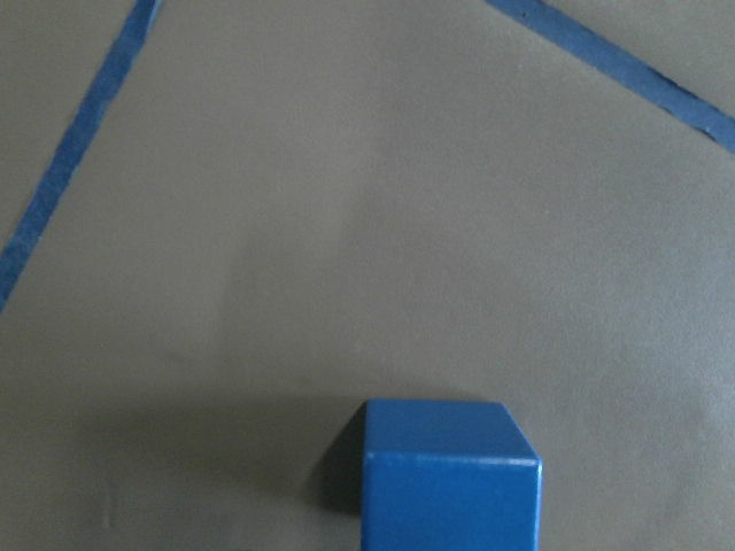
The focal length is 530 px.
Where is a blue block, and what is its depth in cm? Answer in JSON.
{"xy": [453, 470], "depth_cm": 14.9}
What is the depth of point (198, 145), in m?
0.189
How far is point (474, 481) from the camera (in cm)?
14.8
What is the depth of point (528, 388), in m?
0.194
